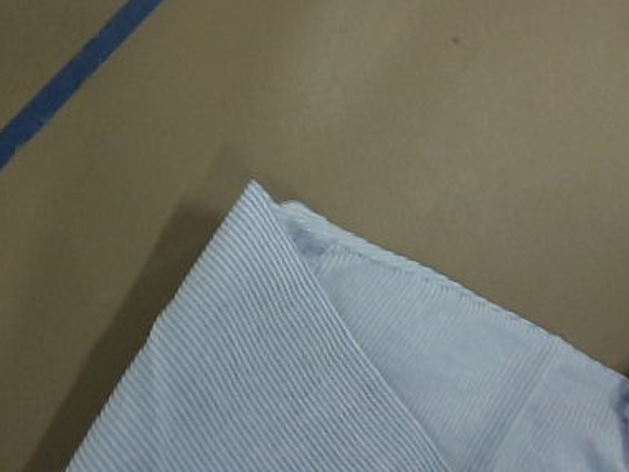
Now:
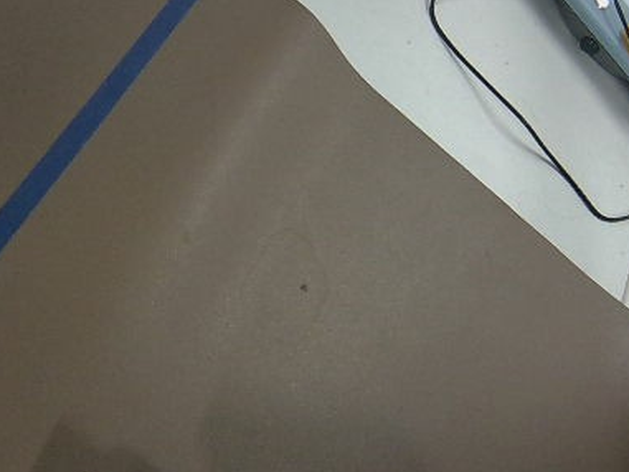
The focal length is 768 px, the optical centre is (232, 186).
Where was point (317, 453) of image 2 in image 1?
[453, 181]
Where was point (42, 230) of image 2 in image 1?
out of view
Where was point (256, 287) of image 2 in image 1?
[413, 32]
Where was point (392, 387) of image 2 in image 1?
[525, 142]
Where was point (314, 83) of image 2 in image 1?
out of view
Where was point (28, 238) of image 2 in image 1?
out of view
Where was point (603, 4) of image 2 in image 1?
out of view
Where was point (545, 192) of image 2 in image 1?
out of view
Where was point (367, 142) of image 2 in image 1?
out of view
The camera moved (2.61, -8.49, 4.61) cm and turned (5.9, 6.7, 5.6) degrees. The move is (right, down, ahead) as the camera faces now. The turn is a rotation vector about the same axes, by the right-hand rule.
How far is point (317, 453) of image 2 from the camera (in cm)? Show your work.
In image 1: (453, 181)
Lens distortion: small
With the camera's turn undone = (453, 181) rotated by (-5.9, -6.7, -5.6) degrees = (361, 243)
Parallax in y = 243 − 453 = -210 px
Pixels from centre = 243 − 186 = 57 px
Depth = (focal length × move down − pixels from centre × move ahead) ÷ parallax = (768 × (-8.49) − 57 × 4.61) ÷ (-210) = (-6520.32 − 262.77) ÷ (-210) = -6783.09 ÷ (-210) = 32.3 cm
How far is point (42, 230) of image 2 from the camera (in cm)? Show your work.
In image 1: out of view, so can't triangulate
Depth ≈ 29.6 cm
